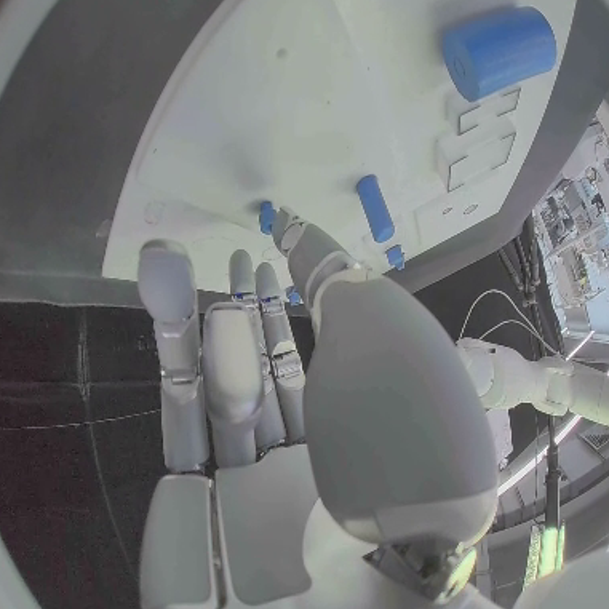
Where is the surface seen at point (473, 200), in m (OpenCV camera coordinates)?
(0.215, -0.111, 0.212)

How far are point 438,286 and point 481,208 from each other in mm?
498

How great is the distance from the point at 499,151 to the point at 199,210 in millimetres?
242

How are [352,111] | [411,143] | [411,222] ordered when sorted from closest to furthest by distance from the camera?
[352,111] → [411,143] → [411,222]

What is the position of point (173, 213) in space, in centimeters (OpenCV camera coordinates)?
(-9.3, -5.1, 13.3)

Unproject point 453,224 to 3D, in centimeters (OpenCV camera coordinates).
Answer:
(21.9, -9.9, 26.5)

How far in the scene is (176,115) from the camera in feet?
0.24

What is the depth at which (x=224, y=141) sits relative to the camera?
0.09 metres

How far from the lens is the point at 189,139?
0.08 meters

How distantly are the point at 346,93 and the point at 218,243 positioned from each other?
0.451 feet

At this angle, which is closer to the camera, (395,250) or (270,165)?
(270,165)

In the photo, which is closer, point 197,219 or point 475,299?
point 197,219

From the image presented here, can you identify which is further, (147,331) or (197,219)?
(147,331)

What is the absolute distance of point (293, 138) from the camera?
0.10m

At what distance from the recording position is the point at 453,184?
148mm

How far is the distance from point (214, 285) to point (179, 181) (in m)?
0.15

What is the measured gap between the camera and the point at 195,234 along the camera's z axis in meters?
0.16

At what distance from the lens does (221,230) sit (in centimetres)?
16.5

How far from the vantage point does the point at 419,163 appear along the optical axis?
0.15 m

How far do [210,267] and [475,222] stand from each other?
39.9cm

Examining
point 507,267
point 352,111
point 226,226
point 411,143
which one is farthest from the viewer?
point 507,267

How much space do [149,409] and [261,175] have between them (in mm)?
689

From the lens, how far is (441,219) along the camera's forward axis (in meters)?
0.24
